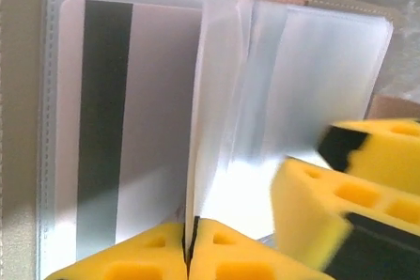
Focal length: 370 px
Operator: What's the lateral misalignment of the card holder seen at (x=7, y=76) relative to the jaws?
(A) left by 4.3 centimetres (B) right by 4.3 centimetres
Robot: (A) left by 4.3 centimetres
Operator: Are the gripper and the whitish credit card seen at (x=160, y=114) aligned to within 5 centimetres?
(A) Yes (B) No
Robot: (A) Yes
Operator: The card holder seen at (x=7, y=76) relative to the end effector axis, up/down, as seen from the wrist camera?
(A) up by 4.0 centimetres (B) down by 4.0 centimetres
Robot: (A) up by 4.0 centimetres
